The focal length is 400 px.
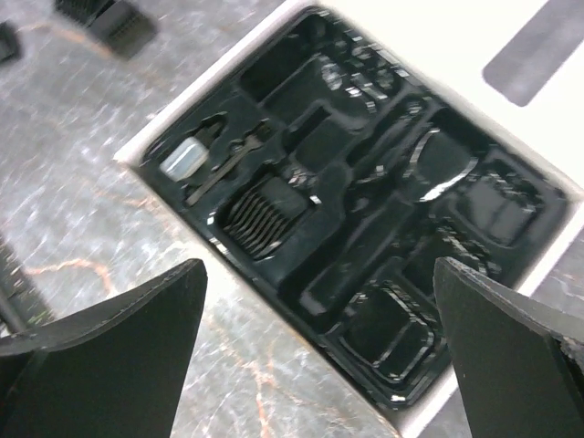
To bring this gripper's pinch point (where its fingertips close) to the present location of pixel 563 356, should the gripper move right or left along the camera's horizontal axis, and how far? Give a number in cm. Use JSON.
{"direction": "right", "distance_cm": 3.8}

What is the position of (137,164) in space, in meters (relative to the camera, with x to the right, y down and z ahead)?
(-0.110, -0.039, 0.291)

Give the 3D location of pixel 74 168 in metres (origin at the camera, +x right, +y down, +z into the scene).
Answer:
(-0.189, -0.044, 0.359)

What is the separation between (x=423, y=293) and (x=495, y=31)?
0.685ft

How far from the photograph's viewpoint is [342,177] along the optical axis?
28.0 centimetres

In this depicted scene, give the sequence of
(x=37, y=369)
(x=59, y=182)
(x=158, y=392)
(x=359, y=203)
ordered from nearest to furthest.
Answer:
(x=37, y=369) → (x=158, y=392) → (x=359, y=203) → (x=59, y=182)

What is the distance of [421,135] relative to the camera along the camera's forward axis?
286 millimetres

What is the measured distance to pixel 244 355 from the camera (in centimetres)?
30.6

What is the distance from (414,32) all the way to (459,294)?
24.4 cm

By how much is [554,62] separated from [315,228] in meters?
0.224

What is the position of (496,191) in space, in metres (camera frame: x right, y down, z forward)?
(0.147, -0.020, 0.272)

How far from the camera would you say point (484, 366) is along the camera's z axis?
10.0 centimetres

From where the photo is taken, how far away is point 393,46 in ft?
0.975

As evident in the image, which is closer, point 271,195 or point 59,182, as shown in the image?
point 271,195

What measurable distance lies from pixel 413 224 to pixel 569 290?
0.142m

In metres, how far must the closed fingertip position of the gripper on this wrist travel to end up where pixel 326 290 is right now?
0.130

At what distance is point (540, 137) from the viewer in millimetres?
265

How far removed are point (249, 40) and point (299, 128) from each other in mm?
76

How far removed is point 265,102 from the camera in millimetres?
339

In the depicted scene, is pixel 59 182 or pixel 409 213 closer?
pixel 409 213

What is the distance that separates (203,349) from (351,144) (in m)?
0.193

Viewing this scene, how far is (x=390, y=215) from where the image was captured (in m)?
0.290

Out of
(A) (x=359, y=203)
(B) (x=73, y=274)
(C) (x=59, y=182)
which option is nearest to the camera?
(A) (x=359, y=203)

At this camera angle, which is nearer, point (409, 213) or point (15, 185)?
point (409, 213)

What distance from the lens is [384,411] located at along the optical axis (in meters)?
0.236

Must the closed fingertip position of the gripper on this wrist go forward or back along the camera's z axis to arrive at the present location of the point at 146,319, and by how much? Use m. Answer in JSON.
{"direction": "back", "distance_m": 0.046}

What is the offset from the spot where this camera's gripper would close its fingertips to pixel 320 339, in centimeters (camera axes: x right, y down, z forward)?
(0.8, 6.0, 10.2)
